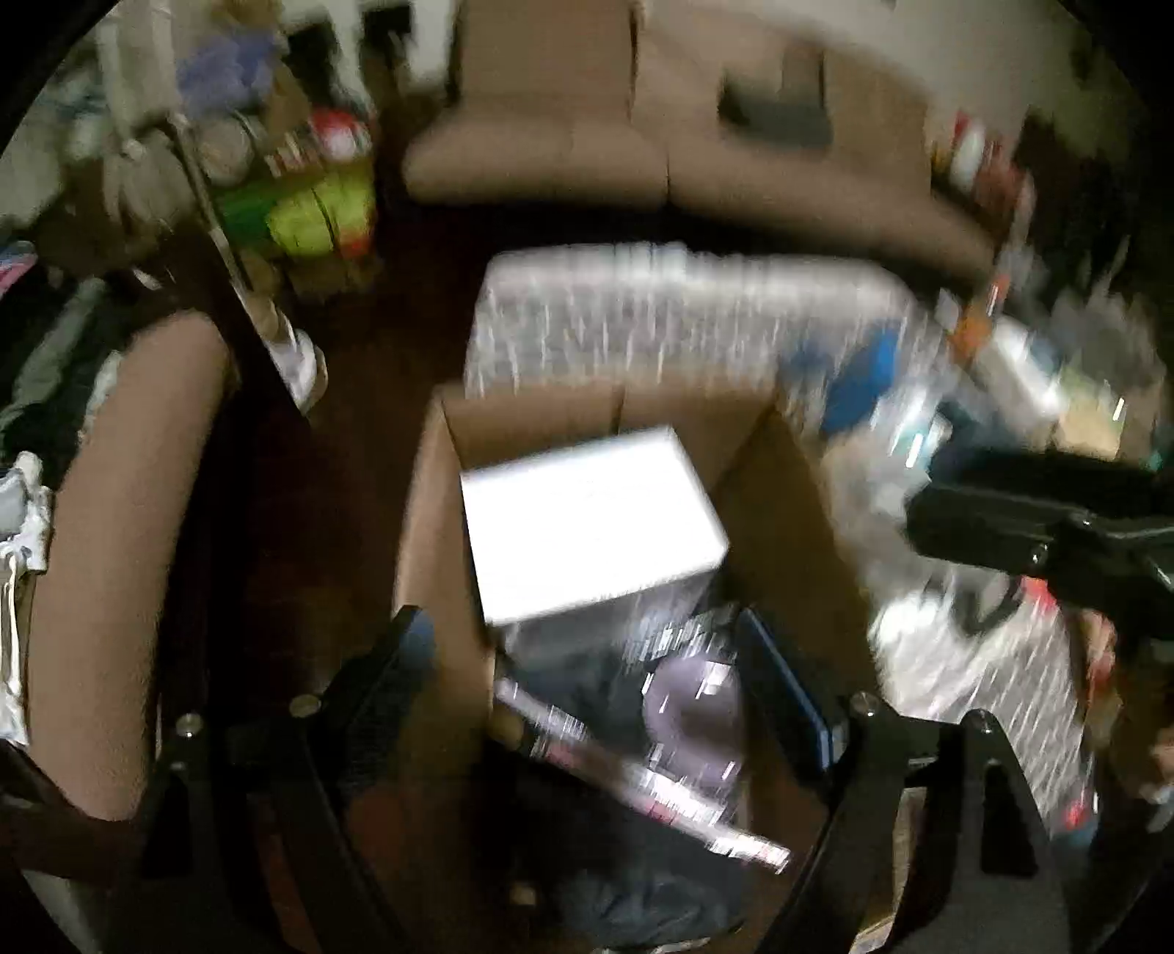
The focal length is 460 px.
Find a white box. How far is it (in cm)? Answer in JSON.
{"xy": [601, 541], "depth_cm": 21.6}
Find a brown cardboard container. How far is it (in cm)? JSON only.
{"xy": [800, 568], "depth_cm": 21.8}
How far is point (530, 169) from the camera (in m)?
0.809
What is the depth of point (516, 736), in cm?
25.2
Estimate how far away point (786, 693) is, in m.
0.085
